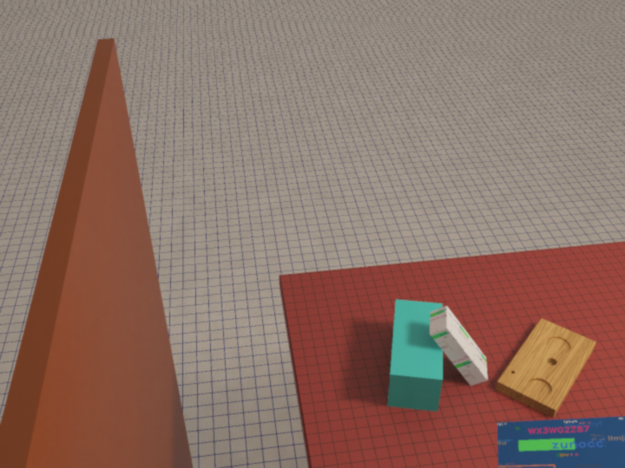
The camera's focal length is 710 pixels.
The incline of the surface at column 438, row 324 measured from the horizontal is 35 deg.
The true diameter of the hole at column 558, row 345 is 3.3 cm.
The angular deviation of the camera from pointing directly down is 53 deg.
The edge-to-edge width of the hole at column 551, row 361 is 1.4 cm.
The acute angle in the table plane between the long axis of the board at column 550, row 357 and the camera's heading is 37 deg.
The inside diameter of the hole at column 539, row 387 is 3.1 cm.
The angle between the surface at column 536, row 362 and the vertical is 90 deg.
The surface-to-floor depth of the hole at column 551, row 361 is 0.9 cm.
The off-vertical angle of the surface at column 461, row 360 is 0 deg.
